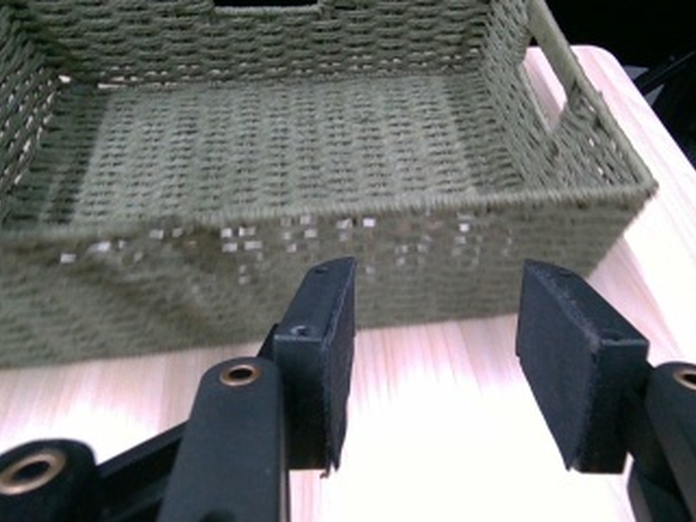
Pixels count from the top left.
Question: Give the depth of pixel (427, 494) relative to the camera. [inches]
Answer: approx. 9.6 inches

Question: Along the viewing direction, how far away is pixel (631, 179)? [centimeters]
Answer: approx. 21.6 centimeters

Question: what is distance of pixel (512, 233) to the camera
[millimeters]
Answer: approx. 221 millimeters

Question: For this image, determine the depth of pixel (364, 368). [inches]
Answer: approx. 11.2 inches

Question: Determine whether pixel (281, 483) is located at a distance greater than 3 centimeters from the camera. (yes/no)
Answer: yes

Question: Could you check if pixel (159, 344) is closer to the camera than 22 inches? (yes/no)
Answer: yes

